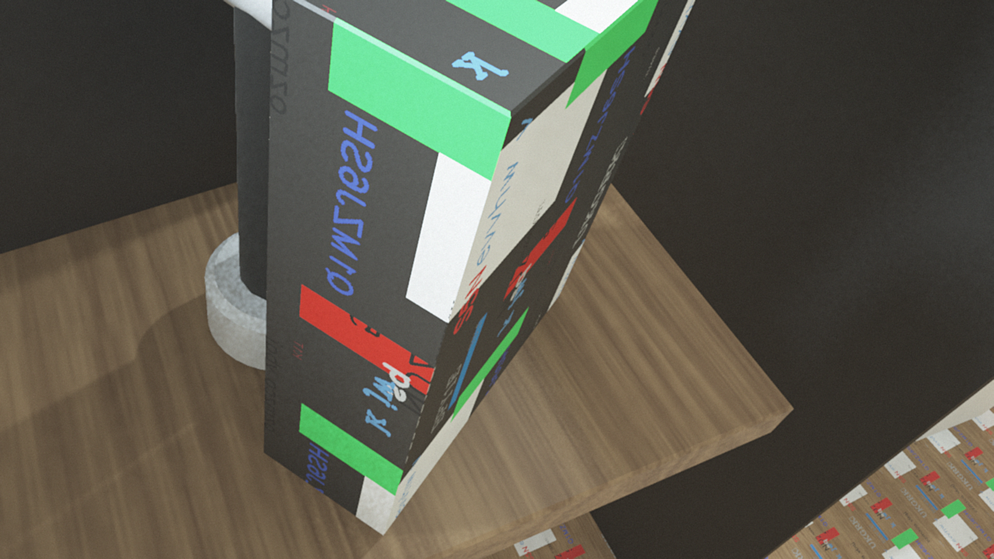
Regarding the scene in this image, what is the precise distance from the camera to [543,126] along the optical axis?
0.179 m

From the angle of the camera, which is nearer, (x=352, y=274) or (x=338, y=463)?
(x=352, y=274)

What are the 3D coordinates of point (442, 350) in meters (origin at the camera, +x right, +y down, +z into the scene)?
(-0.016, 0.020, 0.211)

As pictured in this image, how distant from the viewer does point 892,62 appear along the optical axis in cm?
64.8

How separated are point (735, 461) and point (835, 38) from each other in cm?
50.8

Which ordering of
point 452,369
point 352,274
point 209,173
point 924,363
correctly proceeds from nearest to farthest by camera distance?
point 352,274, point 452,369, point 209,173, point 924,363

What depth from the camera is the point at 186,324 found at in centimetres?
34.4

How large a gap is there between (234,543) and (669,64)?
0.760 meters

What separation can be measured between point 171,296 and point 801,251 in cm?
63.4

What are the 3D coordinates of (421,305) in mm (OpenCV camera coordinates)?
(-21, 7, 201)

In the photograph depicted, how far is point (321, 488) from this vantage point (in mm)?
303

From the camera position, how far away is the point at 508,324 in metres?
0.299

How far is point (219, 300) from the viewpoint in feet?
1.041

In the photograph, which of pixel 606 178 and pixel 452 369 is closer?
pixel 452 369

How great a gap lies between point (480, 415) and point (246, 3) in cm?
20.7

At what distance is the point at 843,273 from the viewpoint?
733mm

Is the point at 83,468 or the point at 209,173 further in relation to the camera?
the point at 209,173

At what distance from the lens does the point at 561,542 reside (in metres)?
1.204

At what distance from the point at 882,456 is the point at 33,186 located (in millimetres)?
752

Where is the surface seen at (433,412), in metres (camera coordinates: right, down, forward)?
(-0.022, 0.046, 0.253)

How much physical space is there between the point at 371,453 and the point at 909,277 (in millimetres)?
593

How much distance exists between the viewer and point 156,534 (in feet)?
0.918

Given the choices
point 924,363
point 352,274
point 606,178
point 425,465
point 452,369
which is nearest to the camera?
point 352,274
